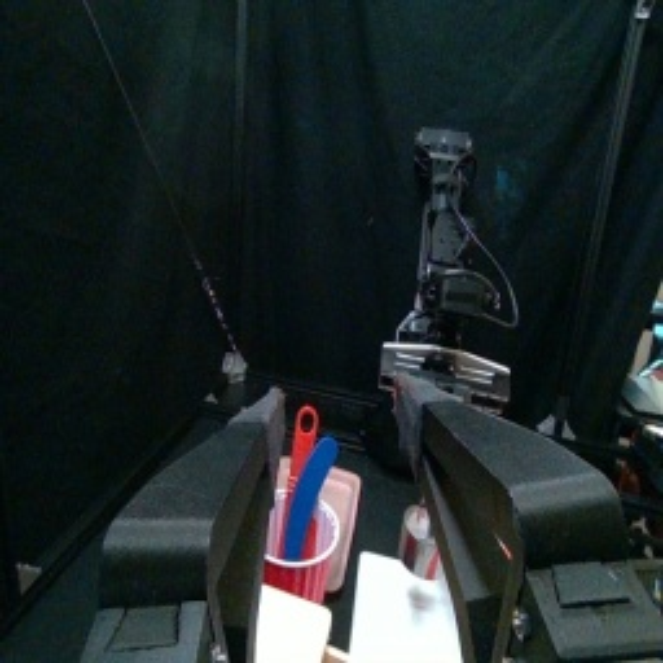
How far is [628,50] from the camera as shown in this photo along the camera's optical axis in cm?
68.9

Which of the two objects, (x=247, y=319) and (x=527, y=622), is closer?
(x=527, y=622)

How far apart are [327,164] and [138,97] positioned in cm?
38.3

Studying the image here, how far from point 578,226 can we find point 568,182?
0.07 metres

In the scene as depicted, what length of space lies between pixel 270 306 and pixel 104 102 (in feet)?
1.53

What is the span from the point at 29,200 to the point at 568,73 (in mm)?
842

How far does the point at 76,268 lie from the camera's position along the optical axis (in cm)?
47.1

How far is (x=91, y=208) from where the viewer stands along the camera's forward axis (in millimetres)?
487

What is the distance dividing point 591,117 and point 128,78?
2.533 feet

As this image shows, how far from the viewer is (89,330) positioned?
498 mm

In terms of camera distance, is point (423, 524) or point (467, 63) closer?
point (423, 524)

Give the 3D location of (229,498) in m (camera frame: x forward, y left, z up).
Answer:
(0.081, 0.021, -0.025)

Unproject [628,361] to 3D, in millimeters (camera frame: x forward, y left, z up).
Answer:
(775, -574, -41)

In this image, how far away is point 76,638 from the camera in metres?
0.39

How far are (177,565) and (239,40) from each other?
865mm

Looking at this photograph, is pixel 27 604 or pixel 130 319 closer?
pixel 27 604

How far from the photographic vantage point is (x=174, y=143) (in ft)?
2.09

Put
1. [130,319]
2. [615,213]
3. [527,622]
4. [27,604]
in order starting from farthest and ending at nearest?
[615,213] → [130,319] → [27,604] → [527,622]

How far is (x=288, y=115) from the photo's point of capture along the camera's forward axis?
834mm

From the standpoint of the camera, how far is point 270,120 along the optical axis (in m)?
0.84

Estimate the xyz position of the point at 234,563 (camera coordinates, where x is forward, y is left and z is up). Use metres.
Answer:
(0.106, 0.025, -0.045)

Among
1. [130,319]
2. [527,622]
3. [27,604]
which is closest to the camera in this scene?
[527,622]

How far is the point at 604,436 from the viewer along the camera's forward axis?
31.33 inches
